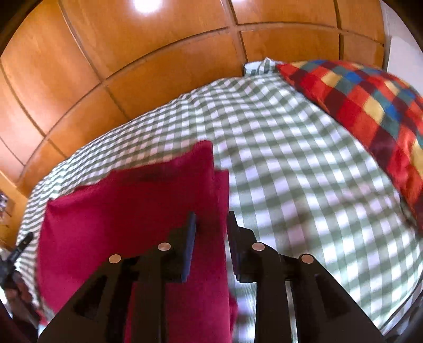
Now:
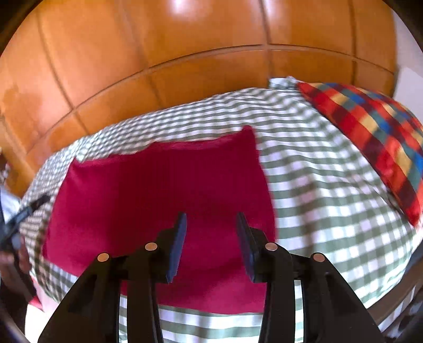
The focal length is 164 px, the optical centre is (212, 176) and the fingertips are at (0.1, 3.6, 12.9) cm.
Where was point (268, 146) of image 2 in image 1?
[242, 160]
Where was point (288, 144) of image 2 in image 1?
[269, 152]
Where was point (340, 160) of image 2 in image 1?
[341, 164]
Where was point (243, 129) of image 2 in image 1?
[201, 145]
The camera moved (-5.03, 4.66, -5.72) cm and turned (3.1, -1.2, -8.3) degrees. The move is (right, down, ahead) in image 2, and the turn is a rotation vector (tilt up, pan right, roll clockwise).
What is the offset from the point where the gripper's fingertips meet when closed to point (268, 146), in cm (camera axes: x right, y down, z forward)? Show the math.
In image 1: (242, 160)
Lens distortion: small
Corrected for the turn = (242, 160) rotated by (-3.1, 1.2, 8.3) degrees = (247, 174)
Disparity in y = 174 - 146 = 28 px
Pixels from centre = 174 - 176 = -2 px
Depth = (focal length * move down - pixels from centre * move ahead) / disparity = (164 * 4.66 - (-2) * (-5.72)) / 28 = (764.24 - 11.44) / 28 = 752.8 / 28 = 26.9 cm
Right of the camera: about 9.8 cm
Down from the camera: about -5.2 cm
Offset = (right, down, depth) - fingertips = (9.8, -5.2, 26.9) - (0.1, 3.6, 12.9) = (9.7, -8.8, 14.0) cm
Between the fingers? no
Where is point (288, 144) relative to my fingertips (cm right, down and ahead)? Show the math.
In image 1: (269, 152)
Lens distortion: too large to triangulate
Depth by eye: about 26.0 cm
Right of the camera: about 13.3 cm
Down from the camera: about -5.6 cm
Offset = (right, down, depth) - fingertips = (13.3, -5.6, 26.0) - (0.1, 3.6, 12.9) = (13.2, -9.2, 13.1) cm
Between the fingers? no
